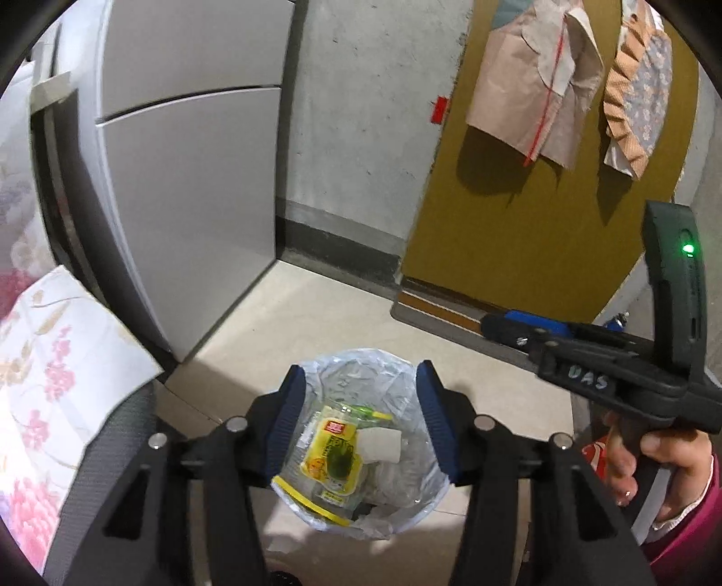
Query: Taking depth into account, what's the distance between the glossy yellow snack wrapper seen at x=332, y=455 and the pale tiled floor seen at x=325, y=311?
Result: 532 millimeters.
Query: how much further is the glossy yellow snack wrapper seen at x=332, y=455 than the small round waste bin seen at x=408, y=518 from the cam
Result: 103 millimeters.
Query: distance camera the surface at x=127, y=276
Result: 406 millimeters.
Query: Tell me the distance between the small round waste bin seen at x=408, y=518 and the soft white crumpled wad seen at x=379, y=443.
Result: 136 millimeters.
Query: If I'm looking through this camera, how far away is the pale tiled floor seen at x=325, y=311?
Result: 849 millimeters.
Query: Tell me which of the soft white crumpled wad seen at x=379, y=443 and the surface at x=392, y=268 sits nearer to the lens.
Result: The soft white crumpled wad seen at x=379, y=443.
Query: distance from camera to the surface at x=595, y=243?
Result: 574 millimeters.
